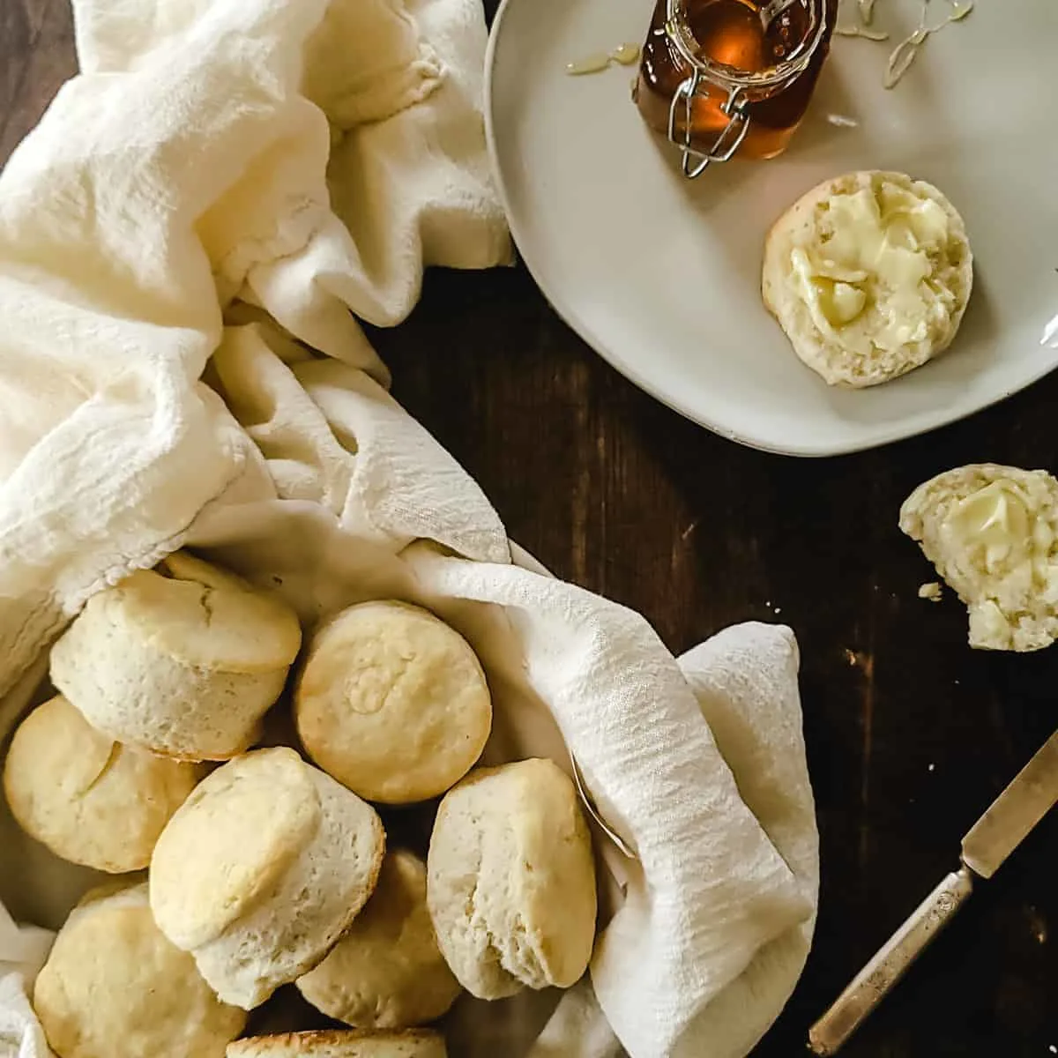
**camera to the metal clasp on jar at [723, 137] distance pls
Report lengths in cm. Tell me briefly.**
The depth is 51.3 cm.

**The biscuit with melted butter at [868, 277]: how wide, in cm? Tell me briefly.**
Approximately 6.3 cm.

**Give your best guess for how wide the metal clasp on jar at [723, 137] is. Report lengths in cm. Tell me briefly.**
About 2.3 cm, judging by the image.

**If you stretched a string from the metal clasp on jar at [723, 137] straight to the biscuit with melted butter at [868, 277], how long would it be, in cm? Tell me briefly.**
I get 5.8 cm.

**How far is the biscuit with melted butter at [868, 277] from where the picture was taken, in cm? Tell me briefly.**
That's 51.3 cm.

